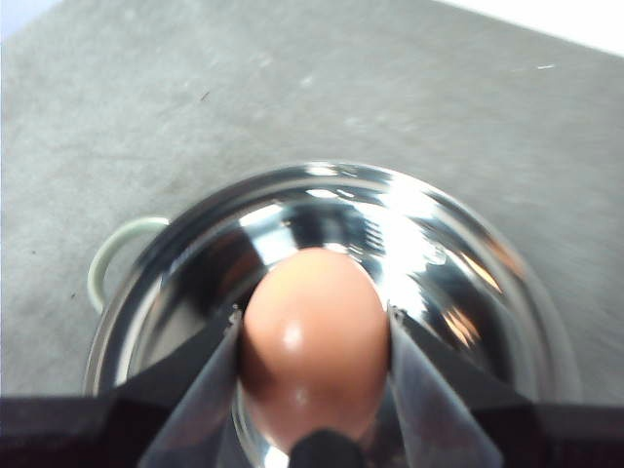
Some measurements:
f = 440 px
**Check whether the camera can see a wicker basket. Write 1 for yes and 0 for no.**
0

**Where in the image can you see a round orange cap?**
no round orange cap in view

